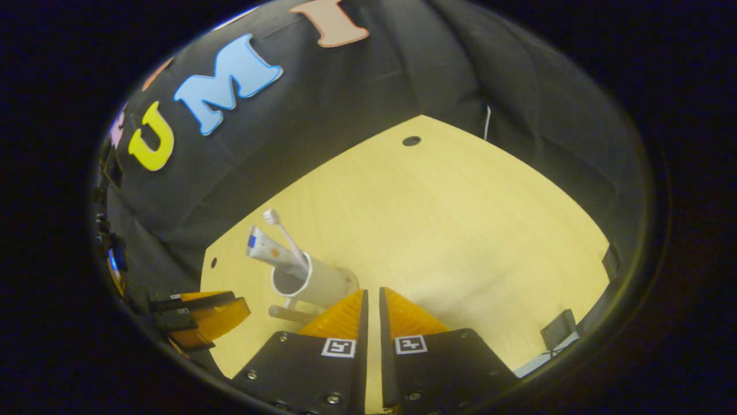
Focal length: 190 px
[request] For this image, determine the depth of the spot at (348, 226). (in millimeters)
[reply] 366
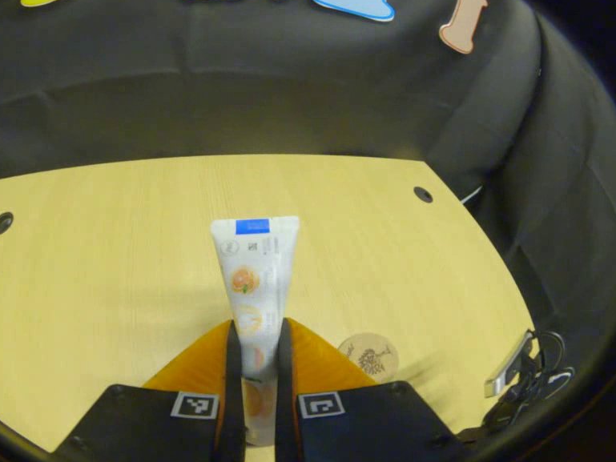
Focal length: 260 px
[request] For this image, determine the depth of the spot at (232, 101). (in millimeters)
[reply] 397
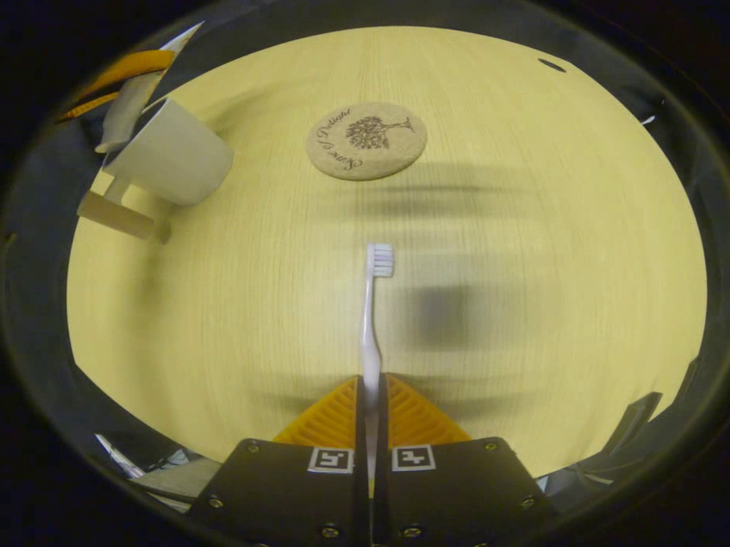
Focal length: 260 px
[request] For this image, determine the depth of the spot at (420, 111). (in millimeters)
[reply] 185
